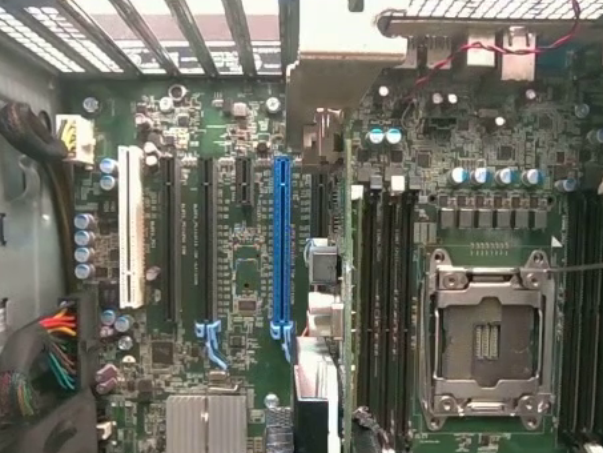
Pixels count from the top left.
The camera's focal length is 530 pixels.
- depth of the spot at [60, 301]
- around 26.8 centimetres
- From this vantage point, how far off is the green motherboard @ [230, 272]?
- around 29.1 centimetres
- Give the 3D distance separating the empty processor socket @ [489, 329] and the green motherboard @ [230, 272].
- around 14.8 centimetres
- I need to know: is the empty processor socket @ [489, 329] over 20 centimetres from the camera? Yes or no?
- yes
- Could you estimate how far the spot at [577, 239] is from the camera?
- around 29.2 centimetres
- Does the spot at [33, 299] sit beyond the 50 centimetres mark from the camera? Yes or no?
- no
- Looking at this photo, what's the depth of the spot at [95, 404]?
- around 26.7 centimetres
